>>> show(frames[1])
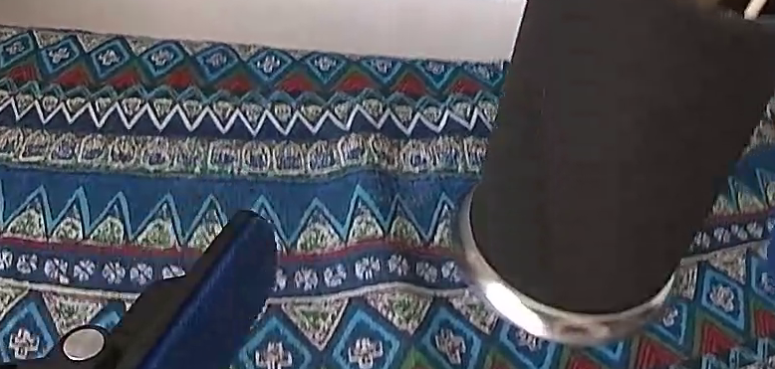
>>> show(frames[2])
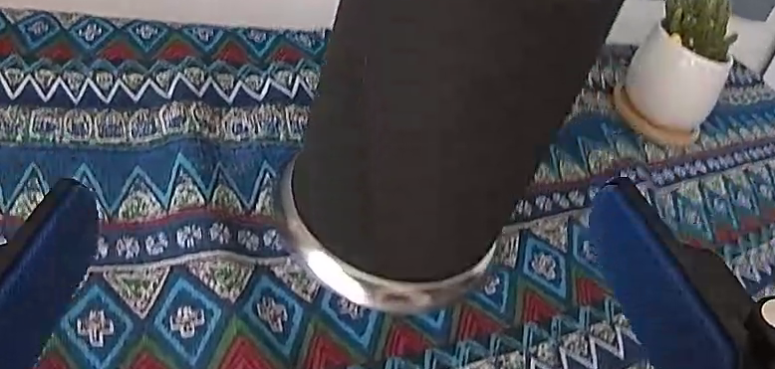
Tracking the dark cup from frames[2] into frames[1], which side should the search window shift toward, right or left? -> right
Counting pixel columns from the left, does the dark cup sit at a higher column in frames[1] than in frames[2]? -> yes
